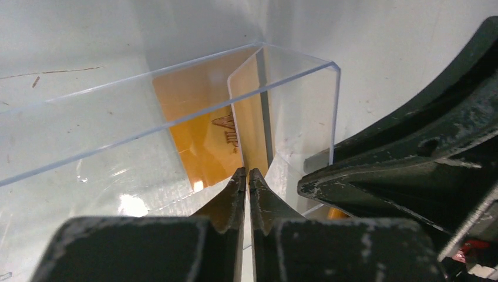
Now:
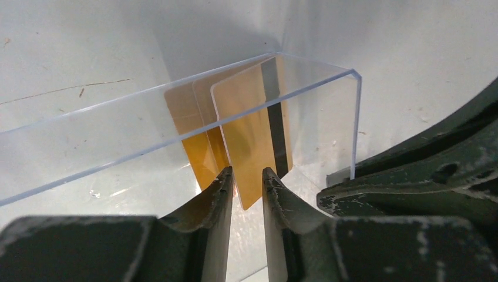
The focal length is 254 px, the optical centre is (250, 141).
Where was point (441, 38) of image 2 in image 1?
[384, 41]
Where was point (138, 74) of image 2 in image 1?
[111, 62]
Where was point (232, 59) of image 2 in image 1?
[213, 50]
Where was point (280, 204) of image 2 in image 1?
on the gripper
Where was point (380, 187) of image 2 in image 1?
[363, 165]
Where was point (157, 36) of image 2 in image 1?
[135, 21]
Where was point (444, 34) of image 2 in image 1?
[385, 37]
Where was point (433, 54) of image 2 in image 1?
[377, 54]
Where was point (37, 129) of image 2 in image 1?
out of view
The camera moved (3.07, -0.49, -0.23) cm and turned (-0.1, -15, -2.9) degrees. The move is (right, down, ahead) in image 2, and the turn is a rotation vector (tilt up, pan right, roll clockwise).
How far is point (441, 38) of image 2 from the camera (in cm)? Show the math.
In image 1: (384, 41)
Lens distortion: small
Corrected for the turn = (384, 41) rotated by (0.1, 15, 2.9) degrees = (492, 30)
Parallax in x = 492 - 441 = 51 px
Pixels from centre = 492 - 250 = 242 px
Depth = (focal length * move right - pixels from centre * move ahead) / parallax = (254 * 3.07 - 242 * (-0.23)) / 51 = (779.78 - (-55.66)) / 51 = 835.44 / 51 = 16.4 cm
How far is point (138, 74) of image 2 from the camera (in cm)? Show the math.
In image 1: (111, 62)
Lens distortion: small
Corrected for the turn = (111, 62) rotated by (0.1, 15, 2.9) degrees = (192, 64)
Parallax in x = 192 - 138 = 54 px
Pixels from centre = 192 - 250 = -58 px
Depth = (focal length * move right - pixels from centre * move ahead) / parallax = (254 * 3.07 - (-58) * (-0.23)) / 54 = (779.78 - 13.34) / 54 = 766.44 / 54 = 14.2 cm
